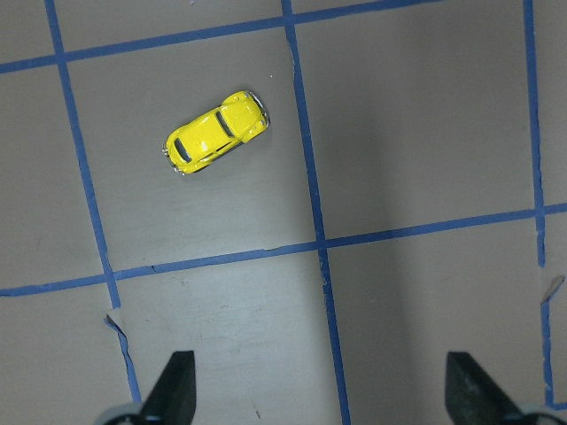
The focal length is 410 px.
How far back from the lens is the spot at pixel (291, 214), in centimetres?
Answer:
I'd say 45.2 centimetres.
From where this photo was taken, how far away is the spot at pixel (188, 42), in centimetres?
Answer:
42.5 centimetres, roughly.
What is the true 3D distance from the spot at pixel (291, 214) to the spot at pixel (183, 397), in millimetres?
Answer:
They're about 329 millimetres apart.
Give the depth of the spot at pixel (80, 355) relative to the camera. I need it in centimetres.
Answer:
Around 47.7 centimetres.
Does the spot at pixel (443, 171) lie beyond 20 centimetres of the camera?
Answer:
Yes
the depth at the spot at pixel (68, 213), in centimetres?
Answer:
It's about 45.2 centimetres away.
